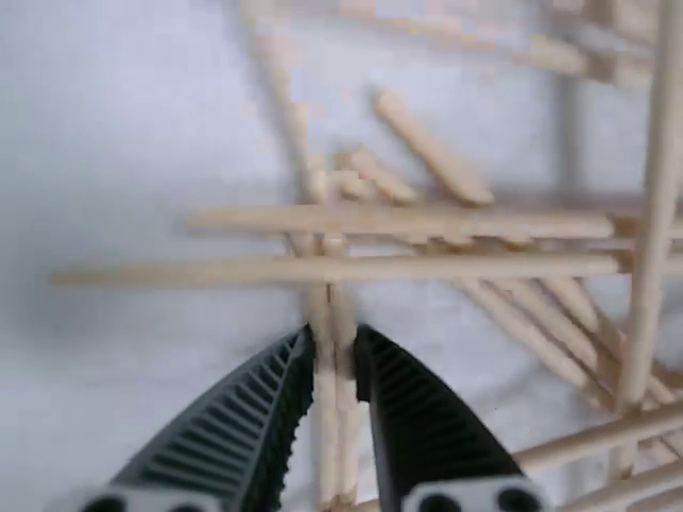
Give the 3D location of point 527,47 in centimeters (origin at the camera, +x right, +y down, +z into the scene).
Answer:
(3.6, -4.1, 9.4)

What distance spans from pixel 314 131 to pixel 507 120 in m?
0.040

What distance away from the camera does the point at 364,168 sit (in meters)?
0.105

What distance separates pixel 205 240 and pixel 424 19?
66 millimetres

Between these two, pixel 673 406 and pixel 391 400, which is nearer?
pixel 391 400

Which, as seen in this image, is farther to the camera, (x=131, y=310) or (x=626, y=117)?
(x=131, y=310)

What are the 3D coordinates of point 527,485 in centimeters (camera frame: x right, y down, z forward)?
(2.9, 3.6, 7.5)

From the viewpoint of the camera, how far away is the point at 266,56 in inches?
3.77

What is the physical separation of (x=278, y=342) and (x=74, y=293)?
5.1cm

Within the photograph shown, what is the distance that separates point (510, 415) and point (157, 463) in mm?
92

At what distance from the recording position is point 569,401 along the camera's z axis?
130mm

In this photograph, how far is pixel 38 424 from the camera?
5.37 inches

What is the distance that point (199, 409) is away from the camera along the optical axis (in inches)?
3.80

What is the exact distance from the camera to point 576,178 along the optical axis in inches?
4.12

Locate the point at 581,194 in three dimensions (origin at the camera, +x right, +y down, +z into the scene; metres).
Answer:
(0.052, -0.014, 0.106)

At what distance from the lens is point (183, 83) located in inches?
3.86

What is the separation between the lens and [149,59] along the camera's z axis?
9.6 cm

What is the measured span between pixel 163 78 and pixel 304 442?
10.2 centimetres

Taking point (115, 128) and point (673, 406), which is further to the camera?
point (673, 406)

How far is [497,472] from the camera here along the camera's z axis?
0.270 ft
